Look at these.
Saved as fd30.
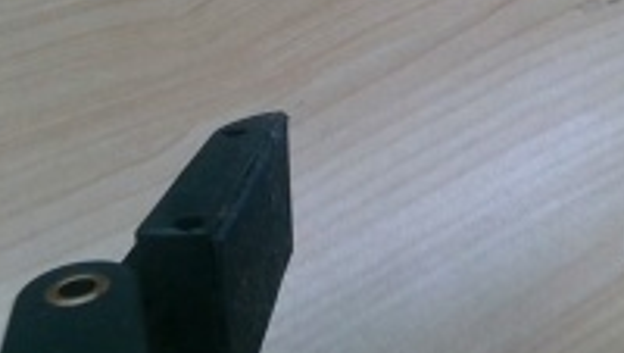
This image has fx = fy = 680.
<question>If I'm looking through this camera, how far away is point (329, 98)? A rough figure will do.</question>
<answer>~8 inches</answer>
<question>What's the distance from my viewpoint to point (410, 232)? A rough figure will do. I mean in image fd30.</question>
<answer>~7 inches</answer>
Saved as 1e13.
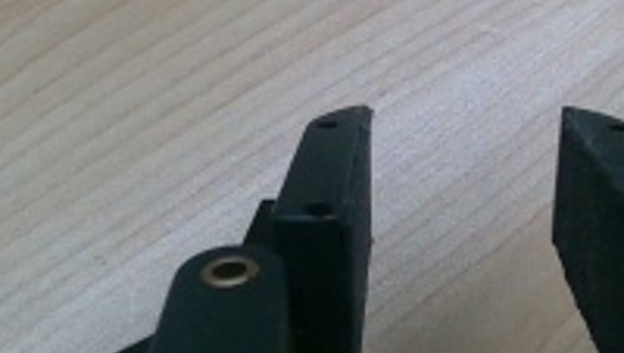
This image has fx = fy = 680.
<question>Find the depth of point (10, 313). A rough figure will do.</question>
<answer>~6 inches</answer>
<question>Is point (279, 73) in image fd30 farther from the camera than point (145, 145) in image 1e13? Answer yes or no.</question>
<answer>yes</answer>
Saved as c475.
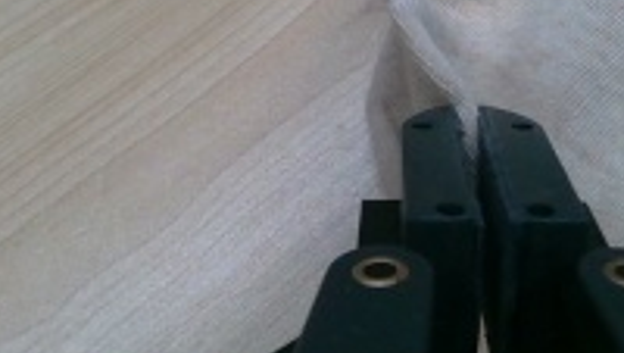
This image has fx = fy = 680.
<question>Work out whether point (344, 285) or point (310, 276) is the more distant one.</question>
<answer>point (310, 276)</answer>
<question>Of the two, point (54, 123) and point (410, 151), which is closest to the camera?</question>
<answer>point (410, 151)</answer>
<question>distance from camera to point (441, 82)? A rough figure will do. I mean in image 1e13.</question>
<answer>~6 inches</answer>
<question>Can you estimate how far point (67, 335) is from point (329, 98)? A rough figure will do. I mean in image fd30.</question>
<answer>~6 inches</answer>
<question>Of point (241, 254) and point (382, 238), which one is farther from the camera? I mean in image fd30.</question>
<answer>point (382, 238)</answer>
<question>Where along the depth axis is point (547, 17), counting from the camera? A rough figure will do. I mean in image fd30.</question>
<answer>~9 inches</answer>
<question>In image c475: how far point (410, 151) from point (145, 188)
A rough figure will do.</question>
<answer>~3 inches</answer>
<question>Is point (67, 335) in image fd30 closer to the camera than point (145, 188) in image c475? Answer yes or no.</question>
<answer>yes</answer>
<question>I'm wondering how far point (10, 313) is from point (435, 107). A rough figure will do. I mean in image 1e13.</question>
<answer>~4 inches</answer>
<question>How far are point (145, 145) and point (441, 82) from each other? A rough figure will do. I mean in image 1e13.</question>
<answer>~3 inches</answer>
